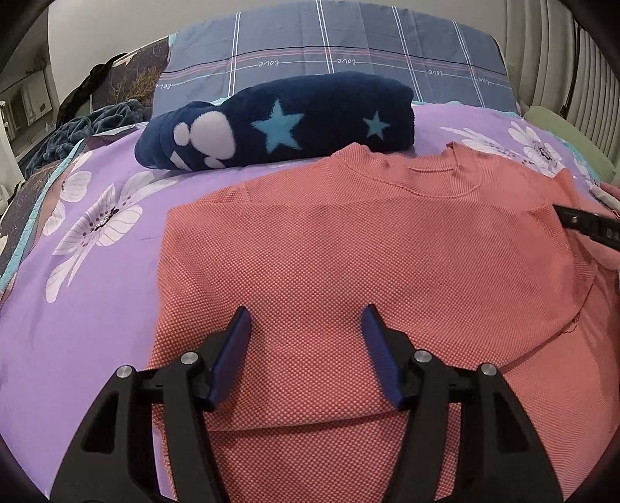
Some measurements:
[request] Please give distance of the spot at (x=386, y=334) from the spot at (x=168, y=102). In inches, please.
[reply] 32.6 inches.
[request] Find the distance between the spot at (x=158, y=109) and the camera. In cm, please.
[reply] 54.2 centimeters.
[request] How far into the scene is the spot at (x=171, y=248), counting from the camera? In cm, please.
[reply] 12.9 centimeters.
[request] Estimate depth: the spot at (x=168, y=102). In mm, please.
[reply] 549 millimeters.
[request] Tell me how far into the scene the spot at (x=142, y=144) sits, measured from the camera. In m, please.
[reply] 0.251 meters.
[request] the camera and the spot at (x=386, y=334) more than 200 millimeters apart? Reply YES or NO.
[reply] NO.
